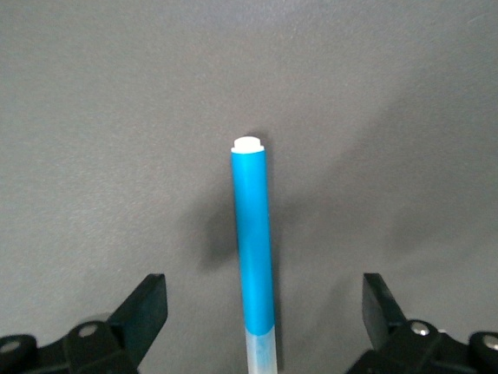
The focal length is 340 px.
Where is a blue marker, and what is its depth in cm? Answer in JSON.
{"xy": [247, 153], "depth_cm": 14.9}
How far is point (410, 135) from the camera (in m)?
0.16
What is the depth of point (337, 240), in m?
0.17
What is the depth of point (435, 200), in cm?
16.9
